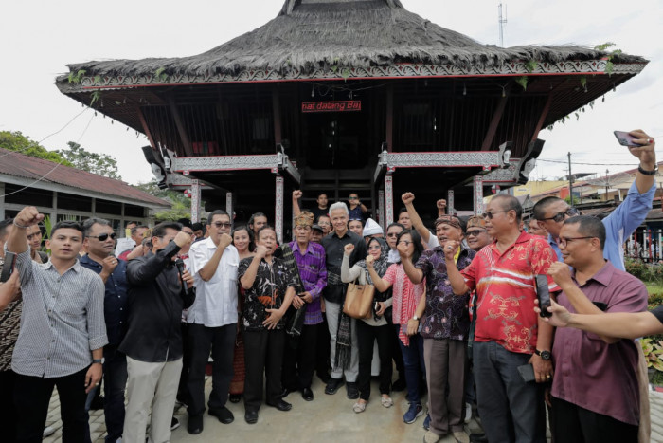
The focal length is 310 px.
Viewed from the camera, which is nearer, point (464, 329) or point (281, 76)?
point (464, 329)

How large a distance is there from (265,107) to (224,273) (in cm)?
627

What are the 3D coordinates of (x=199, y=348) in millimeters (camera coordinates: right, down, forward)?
(-1303, 1252, 3066)

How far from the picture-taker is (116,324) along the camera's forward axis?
269cm

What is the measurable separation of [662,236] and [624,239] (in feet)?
45.3

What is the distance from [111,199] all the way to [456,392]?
51.6ft

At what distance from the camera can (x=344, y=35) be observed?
8891 mm

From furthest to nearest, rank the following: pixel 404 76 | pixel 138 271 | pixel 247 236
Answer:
pixel 404 76
pixel 247 236
pixel 138 271

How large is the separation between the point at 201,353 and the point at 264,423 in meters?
0.93

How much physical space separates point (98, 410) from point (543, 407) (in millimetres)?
4242

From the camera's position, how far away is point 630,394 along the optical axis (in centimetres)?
168

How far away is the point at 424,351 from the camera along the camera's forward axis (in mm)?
2895

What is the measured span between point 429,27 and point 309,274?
344 inches

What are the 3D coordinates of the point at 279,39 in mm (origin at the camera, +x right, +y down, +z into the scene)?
(-1453, -5118, 8750)

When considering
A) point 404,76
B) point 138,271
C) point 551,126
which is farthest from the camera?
point 551,126

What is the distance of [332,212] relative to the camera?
13.0ft

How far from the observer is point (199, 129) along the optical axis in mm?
8516

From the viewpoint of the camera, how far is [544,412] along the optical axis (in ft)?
7.04

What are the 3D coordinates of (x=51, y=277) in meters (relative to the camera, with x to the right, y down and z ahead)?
(-1.98, 0.40, 2.20)

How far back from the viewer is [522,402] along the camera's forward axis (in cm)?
214

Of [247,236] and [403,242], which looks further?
[247,236]

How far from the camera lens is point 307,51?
23.2ft

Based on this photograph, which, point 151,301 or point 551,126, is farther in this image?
point 551,126
